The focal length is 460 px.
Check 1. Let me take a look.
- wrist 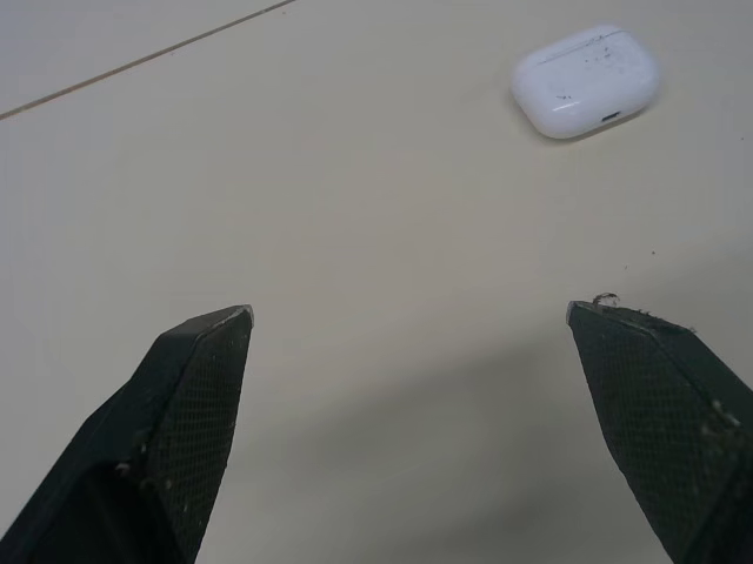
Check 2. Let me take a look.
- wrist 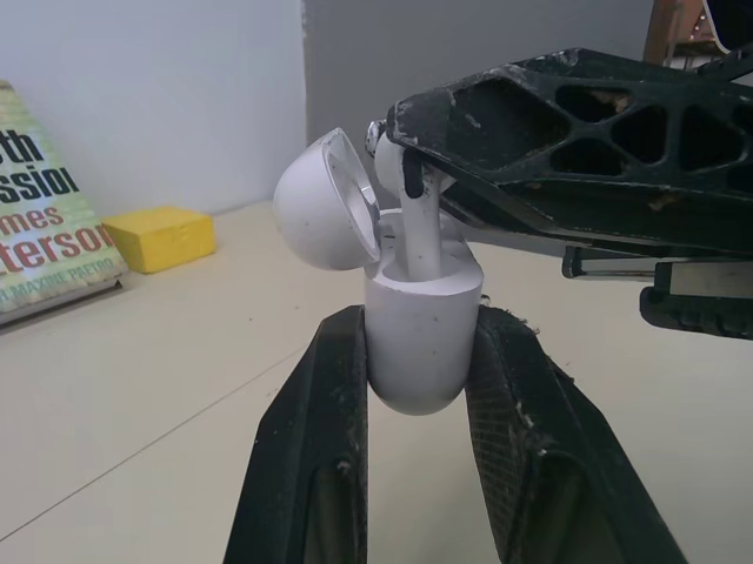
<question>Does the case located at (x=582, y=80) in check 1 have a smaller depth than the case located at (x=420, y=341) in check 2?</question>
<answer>No.</answer>
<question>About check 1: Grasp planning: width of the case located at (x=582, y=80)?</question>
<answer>About 5.1 cm.</answer>
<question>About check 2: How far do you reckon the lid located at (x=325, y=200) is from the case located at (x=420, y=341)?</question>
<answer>About 2.8 cm.</answer>
